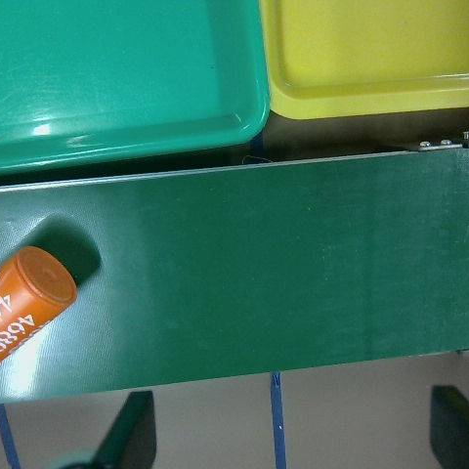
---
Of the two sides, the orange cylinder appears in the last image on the left.
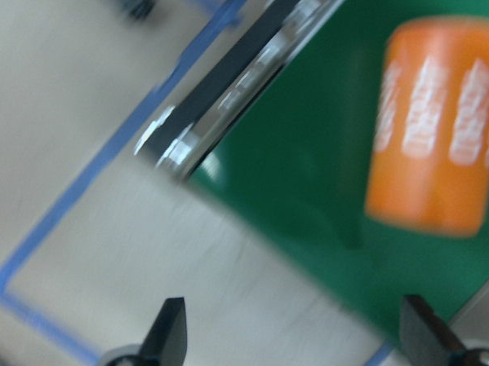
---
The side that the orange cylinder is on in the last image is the right.
